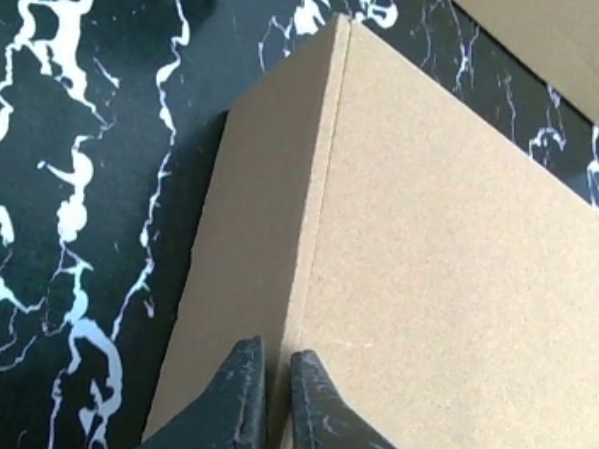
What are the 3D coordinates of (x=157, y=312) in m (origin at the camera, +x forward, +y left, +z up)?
(0.200, 0.043, -0.027)

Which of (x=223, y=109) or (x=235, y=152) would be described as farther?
(x=223, y=109)

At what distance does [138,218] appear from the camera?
207 mm

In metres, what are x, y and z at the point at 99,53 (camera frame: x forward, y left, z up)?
(0.217, 0.064, 0.055)

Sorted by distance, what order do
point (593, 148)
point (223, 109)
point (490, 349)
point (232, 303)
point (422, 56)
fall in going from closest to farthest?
point (232, 303)
point (490, 349)
point (223, 109)
point (422, 56)
point (593, 148)

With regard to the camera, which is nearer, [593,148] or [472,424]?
[472,424]

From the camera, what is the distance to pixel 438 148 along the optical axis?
20.8 cm

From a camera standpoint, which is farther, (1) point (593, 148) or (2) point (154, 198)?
(1) point (593, 148)

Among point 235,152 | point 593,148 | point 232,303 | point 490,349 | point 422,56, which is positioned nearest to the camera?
point 232,303

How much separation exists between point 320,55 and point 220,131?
0.188 ft

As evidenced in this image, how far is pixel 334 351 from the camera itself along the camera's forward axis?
0.522 ft

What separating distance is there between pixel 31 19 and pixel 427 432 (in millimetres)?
168

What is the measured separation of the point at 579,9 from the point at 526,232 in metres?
0.195

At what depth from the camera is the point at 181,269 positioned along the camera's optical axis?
21.0 cm

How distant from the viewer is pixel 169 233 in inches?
8.33

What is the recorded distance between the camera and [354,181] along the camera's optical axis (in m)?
0.181

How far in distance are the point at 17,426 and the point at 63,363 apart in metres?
0.020

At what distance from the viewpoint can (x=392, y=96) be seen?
201 mm

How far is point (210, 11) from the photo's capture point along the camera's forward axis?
254mm

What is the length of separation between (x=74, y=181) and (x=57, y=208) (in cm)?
1.1

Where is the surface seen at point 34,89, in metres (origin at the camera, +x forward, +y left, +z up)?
(0.199, 0.079, 0.040)

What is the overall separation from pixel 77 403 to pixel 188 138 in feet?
0.317

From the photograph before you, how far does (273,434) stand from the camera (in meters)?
0.140
